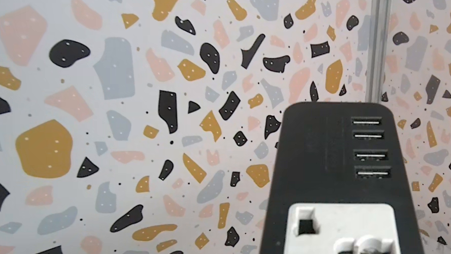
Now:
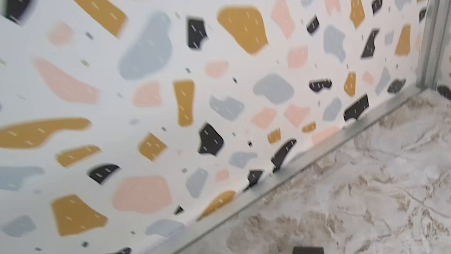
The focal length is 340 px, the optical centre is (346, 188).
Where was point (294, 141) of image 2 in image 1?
hidden
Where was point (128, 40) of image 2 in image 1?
[204, 183]
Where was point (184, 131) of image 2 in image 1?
[220, 231]
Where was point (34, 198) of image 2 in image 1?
out of view
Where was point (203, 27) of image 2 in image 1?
[239, 174]
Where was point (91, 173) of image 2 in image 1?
out of view
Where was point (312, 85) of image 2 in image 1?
hidden
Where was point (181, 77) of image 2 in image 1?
[224, 200]
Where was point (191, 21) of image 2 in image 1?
[234, 172]
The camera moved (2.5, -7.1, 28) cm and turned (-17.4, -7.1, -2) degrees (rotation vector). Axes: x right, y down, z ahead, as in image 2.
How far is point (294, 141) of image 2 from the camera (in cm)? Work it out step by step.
Same point in image 1: hidden, so can't triangulate
Depth ~ 51.0 cm
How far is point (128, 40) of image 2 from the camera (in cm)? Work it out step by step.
Same point in image 1: (204, 183)
Lens distortion: small, but non-square pixels can throw off triangulation
Depth ~ 30.1 cm
